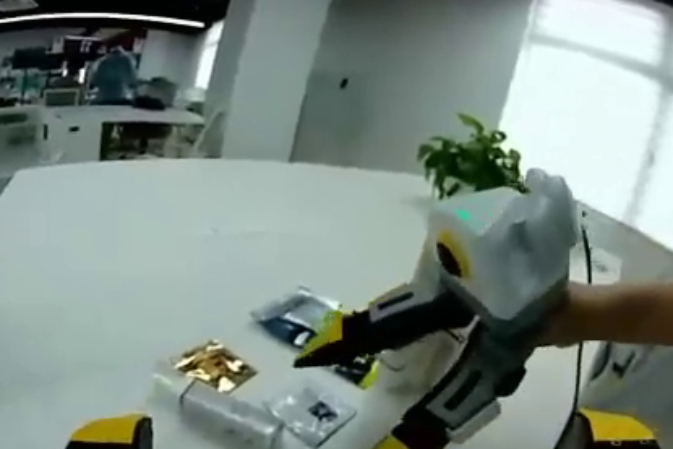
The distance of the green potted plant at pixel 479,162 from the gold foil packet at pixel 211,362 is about 0.970 meters.
